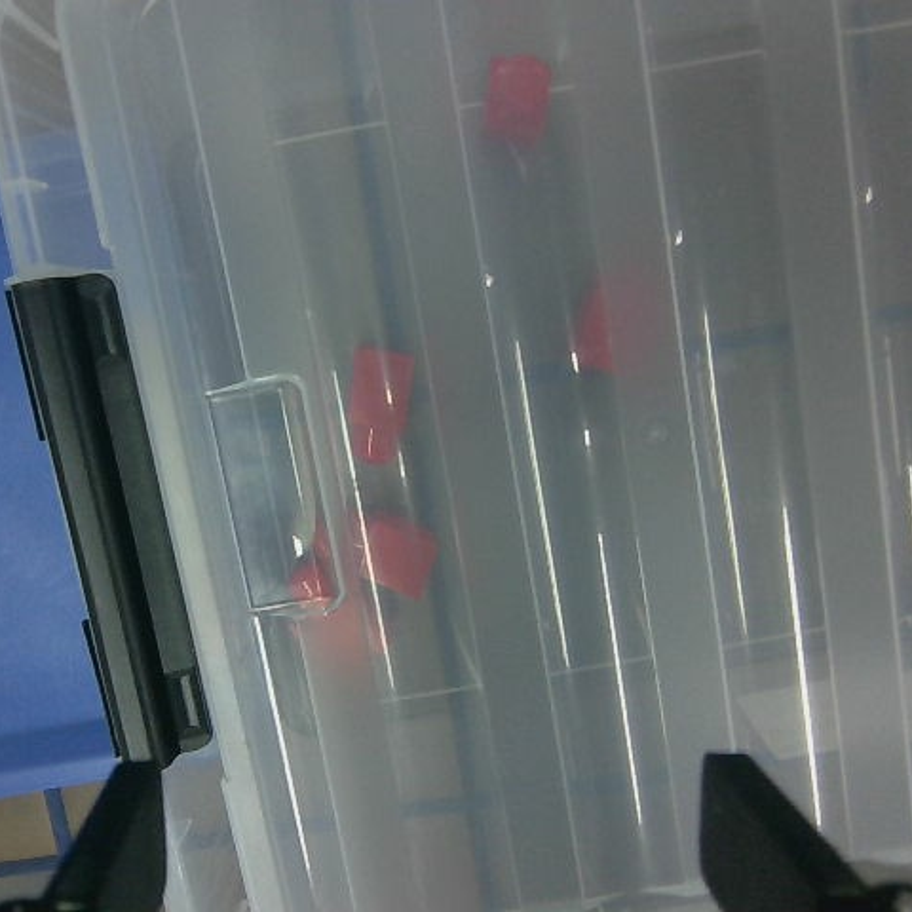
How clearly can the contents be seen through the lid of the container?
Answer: They look hazy and blurred through the cloudy lid.
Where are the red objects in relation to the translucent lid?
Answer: Under the lid
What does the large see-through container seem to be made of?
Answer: Clear plastic
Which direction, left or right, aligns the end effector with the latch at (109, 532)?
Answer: left
